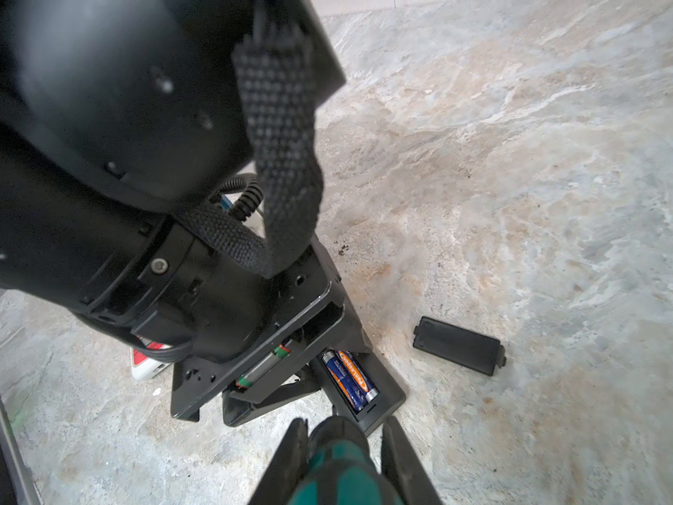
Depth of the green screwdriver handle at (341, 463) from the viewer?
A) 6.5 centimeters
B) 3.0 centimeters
A
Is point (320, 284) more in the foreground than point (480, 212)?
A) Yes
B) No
A
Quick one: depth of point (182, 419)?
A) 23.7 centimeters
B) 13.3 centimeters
B
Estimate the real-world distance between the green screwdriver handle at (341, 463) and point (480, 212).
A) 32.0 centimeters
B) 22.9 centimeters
B
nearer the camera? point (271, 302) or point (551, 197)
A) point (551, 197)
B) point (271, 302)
B
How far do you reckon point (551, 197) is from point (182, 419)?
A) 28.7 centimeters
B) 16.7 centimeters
A
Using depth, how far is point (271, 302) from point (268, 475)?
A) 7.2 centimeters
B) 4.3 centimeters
A
